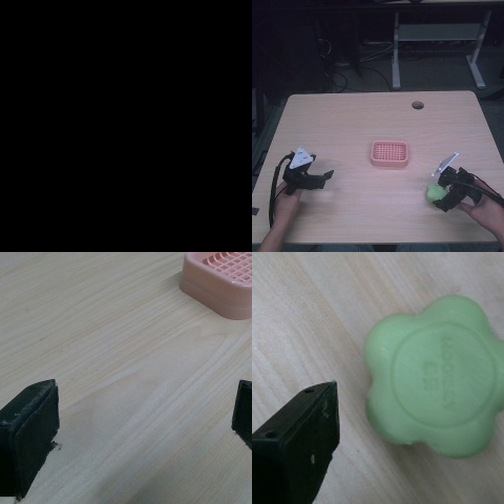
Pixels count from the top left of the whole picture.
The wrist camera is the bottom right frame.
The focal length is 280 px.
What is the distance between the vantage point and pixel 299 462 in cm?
7.1

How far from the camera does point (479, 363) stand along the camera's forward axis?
3.84 inches

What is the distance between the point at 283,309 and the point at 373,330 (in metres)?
0.059

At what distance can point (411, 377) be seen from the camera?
100mm

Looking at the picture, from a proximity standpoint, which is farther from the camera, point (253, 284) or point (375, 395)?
point (253, 284)

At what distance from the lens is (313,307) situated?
0.142m

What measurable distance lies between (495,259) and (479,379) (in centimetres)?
7.4

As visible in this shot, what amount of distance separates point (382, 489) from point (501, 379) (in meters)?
0.079

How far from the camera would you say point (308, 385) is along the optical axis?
0.141 m

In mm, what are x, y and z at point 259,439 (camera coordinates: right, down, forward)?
(-26, 14, 65)

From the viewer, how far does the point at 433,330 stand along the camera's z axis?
3.96 inches

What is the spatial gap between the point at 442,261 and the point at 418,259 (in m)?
0.012

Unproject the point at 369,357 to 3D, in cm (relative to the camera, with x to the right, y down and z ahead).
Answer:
(-0.3, -0.8, 10.6)

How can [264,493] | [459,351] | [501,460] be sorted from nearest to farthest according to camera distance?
[264,493]
[459,351]
[501,460]

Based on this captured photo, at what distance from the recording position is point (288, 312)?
143 millimetres

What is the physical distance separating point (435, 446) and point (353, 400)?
0.170ft

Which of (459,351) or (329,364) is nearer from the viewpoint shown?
(459,351)

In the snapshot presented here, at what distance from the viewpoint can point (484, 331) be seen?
101mm

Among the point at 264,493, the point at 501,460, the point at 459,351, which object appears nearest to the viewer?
the point at 264,493

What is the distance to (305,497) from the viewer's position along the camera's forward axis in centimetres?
7.4

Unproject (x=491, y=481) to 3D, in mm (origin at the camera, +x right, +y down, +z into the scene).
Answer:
(56, 51, 131)

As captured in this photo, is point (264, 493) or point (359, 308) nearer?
point (264, 493)

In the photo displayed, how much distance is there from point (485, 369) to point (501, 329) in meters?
0.046
